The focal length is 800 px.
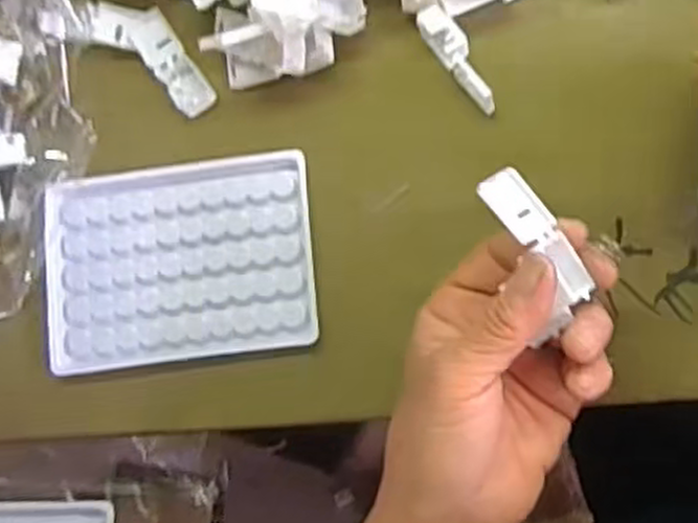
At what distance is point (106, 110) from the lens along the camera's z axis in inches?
17.15

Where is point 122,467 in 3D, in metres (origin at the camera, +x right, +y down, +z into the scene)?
(-0.112, 0.108, 0.458)

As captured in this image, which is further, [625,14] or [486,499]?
[625,14]

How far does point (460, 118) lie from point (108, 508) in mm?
259

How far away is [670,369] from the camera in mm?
341

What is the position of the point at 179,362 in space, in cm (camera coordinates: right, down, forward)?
(-7.7, 4.9, 42.0)

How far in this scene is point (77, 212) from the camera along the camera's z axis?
44.1 cm

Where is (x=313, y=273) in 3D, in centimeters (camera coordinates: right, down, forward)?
(-1.4, 0.6, 39.9)

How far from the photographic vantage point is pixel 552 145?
37.9 centimetres

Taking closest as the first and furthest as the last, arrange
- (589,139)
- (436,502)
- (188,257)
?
1. (436,502)
2. (589,139)
3. (188,257)

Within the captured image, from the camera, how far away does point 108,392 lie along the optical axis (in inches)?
16.80

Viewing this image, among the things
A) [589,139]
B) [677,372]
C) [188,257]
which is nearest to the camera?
[677,372]

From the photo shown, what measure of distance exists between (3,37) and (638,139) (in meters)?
0.300

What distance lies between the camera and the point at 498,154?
15.13 inches

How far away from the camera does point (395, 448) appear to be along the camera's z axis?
0.312m

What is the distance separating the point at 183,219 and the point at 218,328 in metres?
0.059

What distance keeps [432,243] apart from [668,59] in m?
0.143

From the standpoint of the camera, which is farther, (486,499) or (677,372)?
(677,372)

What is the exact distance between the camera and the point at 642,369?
0.344 meters

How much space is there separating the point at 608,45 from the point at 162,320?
0.826ft

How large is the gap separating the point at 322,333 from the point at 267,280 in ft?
0.124

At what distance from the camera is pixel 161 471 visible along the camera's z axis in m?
0.459

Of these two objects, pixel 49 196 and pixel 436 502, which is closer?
pixel 436 502
